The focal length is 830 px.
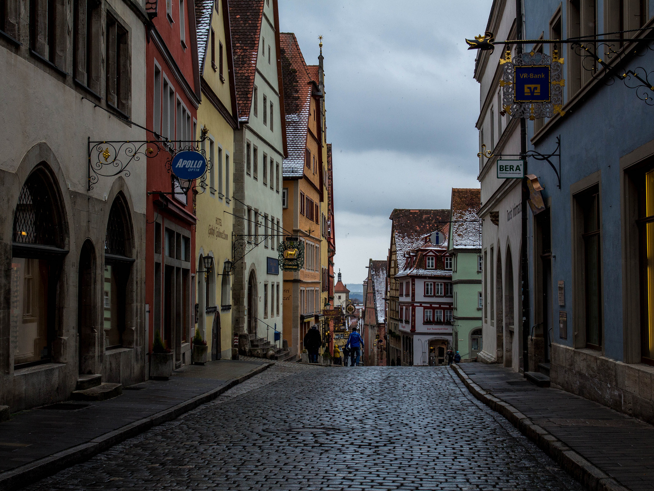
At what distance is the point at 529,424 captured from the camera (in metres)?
10.3

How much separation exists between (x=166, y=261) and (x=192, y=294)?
3.69 meters

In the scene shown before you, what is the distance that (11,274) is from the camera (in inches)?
440

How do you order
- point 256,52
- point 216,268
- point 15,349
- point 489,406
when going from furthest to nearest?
1. point 256,52
2. point 216,268
3. point 489,406
4. point 15,349

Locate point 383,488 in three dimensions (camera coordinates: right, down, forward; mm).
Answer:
(501, 2135, 7263)

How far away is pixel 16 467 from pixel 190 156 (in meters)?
9.96

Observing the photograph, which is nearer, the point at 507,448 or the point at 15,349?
the point at 507,448

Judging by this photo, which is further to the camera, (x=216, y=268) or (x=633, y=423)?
(x=216, y=268)

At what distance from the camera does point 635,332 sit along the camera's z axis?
1137cm

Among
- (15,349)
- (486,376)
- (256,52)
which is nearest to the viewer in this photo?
(15,349)

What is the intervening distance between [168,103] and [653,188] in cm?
1301

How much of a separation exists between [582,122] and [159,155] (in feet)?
31.7

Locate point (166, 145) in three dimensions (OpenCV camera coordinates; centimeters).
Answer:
(-380, -238, 1970)

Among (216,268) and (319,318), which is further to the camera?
(319,318)

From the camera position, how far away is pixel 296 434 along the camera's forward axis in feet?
34.2

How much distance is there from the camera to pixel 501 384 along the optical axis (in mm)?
16604

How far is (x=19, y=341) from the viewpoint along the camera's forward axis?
11740 mm

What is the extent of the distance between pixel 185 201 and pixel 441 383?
8.36 meters

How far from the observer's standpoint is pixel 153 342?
713 inches

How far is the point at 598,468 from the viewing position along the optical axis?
7.35 meters

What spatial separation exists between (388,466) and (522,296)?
12.2 meters

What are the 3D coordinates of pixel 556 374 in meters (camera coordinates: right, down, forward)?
(4.32, 2.43, 15.51)

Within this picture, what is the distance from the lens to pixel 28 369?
1177 cm
